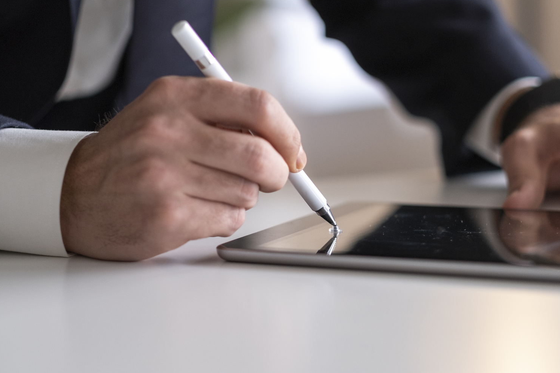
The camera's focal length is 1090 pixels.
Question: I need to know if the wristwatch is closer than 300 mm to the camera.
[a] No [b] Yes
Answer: a

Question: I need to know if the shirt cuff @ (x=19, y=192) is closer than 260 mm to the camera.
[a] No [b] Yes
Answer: a

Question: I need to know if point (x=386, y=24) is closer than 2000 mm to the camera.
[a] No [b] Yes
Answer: b

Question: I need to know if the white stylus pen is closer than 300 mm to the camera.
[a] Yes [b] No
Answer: b

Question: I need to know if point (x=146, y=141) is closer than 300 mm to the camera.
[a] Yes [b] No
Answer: b

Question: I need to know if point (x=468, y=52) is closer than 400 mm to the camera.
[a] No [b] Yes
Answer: a

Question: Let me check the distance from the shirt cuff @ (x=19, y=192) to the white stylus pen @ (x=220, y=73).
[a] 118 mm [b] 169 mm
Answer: a

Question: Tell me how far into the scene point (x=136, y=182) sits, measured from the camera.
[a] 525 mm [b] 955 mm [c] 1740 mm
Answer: a

